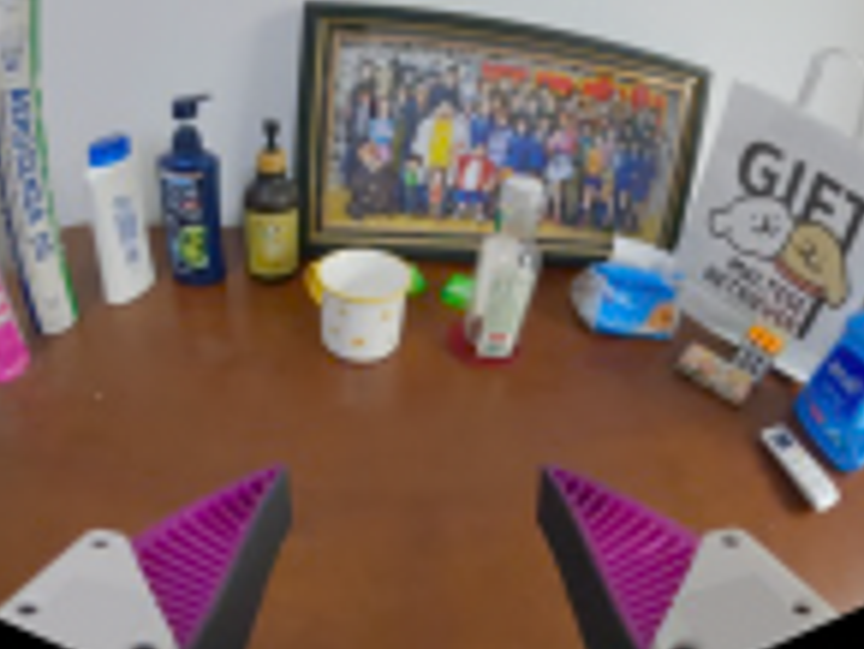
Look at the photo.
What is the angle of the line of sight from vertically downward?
~52 deg
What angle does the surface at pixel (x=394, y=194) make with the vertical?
~9 deg
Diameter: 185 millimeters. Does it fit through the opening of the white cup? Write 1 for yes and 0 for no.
0
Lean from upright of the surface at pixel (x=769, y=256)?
~3 deg
